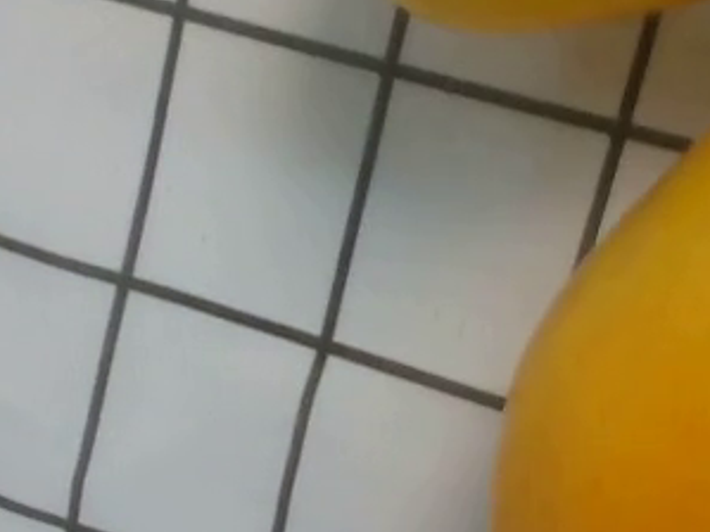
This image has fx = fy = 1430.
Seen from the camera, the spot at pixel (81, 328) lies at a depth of 278 mm.
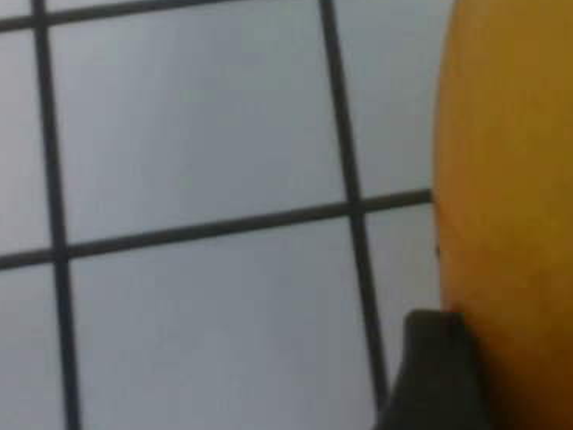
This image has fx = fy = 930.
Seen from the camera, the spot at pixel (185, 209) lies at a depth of 220 mm.
